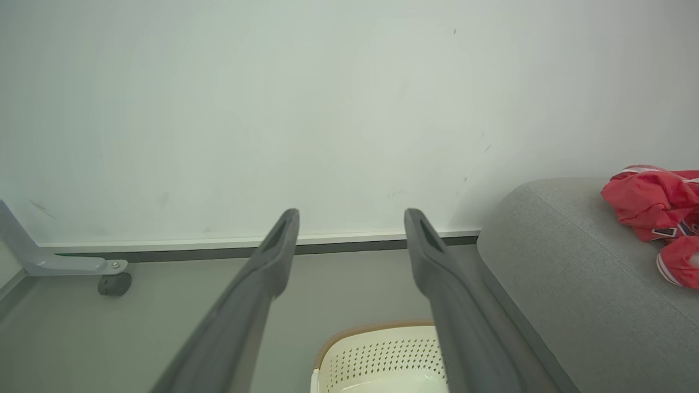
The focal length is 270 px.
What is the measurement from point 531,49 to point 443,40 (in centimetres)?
20.7

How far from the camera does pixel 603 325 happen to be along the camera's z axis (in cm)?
40.2

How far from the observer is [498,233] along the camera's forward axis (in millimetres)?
616

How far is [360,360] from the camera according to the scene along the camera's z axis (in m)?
0.481

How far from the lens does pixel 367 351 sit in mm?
476

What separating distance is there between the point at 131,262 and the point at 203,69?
526 mm

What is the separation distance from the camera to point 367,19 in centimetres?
46.1

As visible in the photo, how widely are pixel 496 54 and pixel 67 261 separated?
3.393 ft

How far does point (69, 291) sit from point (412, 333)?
77.4 centimetres

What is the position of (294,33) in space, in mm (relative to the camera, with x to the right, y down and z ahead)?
(-102, -313, 454)

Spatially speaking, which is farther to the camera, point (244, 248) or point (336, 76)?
point (244, 248)

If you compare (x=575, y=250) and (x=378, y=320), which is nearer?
(x=575, y=250)

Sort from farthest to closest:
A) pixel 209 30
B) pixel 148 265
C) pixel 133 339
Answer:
pixel 148 265 > pixel 133 339 > pixel 209 30

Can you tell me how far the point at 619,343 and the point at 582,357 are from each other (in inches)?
2.82

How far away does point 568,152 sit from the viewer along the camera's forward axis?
71.8cm

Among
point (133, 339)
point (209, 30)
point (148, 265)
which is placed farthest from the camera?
point (148, 265)

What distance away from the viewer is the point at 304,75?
495 millimetres

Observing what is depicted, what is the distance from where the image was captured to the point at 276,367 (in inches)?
20.27

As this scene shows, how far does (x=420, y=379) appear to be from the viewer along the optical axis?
52.4 centimetres

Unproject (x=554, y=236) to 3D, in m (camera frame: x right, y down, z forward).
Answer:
(0.394, 0.052, 0.497)

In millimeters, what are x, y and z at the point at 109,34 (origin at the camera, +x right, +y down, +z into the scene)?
(-402, -291, 401)

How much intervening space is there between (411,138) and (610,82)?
1.726ft

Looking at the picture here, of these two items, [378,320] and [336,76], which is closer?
[336,76]
